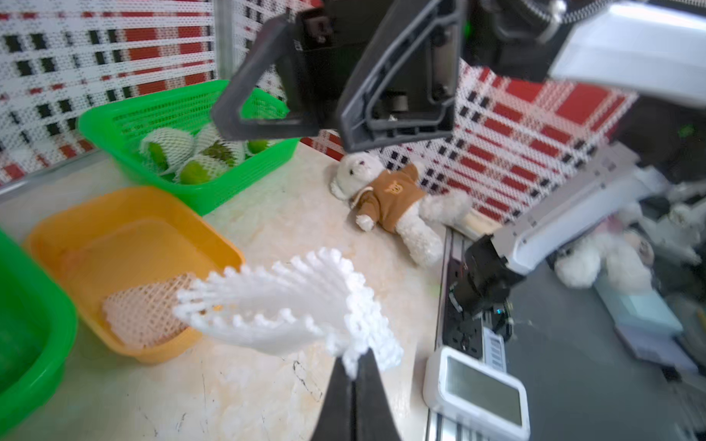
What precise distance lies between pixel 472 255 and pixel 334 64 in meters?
0.38

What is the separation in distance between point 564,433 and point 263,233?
586mm

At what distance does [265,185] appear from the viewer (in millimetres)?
580

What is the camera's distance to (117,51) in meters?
0.50

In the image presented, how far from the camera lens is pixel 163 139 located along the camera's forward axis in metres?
0.46

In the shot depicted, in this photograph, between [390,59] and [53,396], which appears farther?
[53,396]

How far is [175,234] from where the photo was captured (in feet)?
1.41

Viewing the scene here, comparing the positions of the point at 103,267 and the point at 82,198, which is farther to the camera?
the point at 82,198

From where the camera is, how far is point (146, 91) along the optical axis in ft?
1.93

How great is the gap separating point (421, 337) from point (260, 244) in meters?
0.32

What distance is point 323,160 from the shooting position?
71.1 cm

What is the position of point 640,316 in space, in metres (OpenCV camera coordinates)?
(0.653, 0.204, 0.587)

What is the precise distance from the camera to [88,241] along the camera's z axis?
1.229ft

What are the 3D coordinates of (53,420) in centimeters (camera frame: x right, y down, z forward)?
(-30.5, 19.1, 26.6)

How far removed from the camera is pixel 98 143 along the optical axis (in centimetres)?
39.6

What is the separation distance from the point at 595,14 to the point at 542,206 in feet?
0.83

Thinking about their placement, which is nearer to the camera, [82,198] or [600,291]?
[82,198]

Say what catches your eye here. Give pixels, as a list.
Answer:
- net (292, 303)
